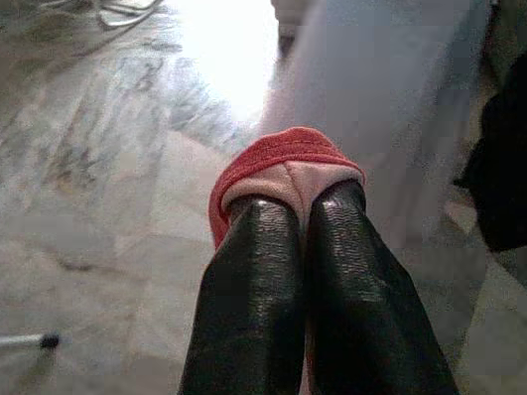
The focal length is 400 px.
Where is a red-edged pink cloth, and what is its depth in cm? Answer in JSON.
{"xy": [270, 168], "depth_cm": 8.2}
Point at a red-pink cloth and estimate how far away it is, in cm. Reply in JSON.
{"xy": [304, 144], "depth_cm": 8.8}
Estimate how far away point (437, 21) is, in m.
0.414
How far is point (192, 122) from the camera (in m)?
1.175
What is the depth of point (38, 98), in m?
1.215
